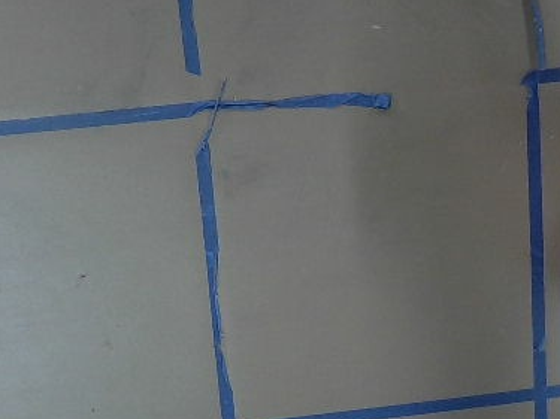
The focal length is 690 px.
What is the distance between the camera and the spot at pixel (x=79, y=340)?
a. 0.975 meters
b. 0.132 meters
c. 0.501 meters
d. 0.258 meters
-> c. 0.501 meters
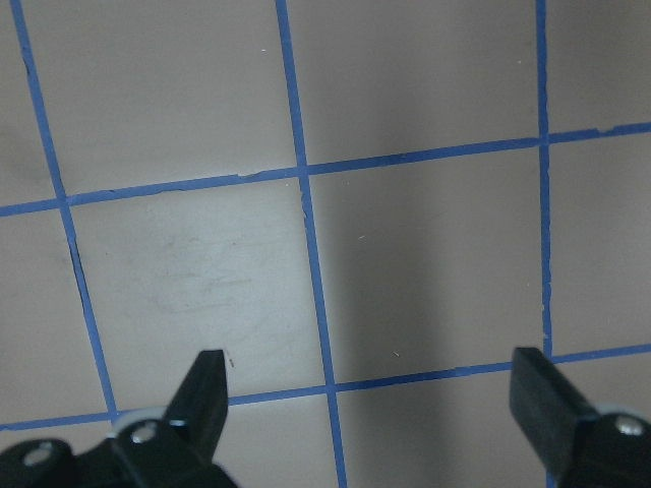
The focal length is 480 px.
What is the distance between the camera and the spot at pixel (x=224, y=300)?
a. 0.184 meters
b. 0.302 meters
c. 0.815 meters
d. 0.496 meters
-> d. 0.496 meters
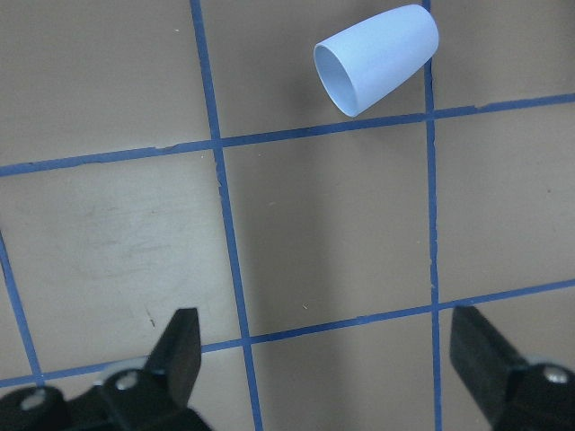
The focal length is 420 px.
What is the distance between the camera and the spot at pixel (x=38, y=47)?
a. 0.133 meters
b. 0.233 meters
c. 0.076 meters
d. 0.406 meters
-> d. 0.406 meters
